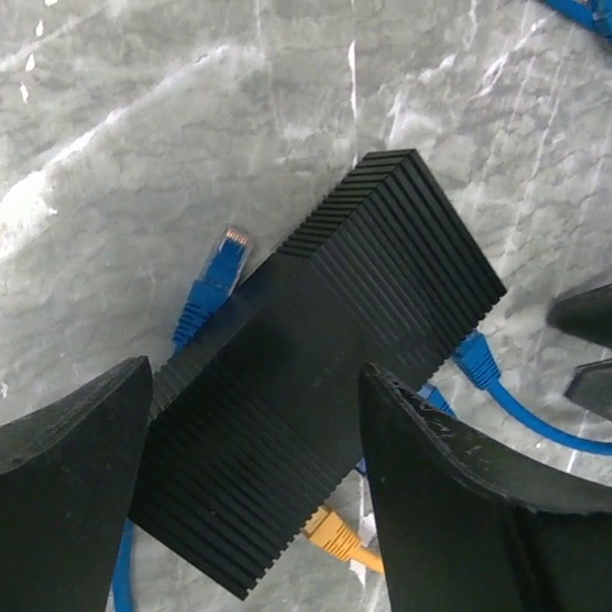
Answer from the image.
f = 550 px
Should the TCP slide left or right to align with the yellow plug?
right

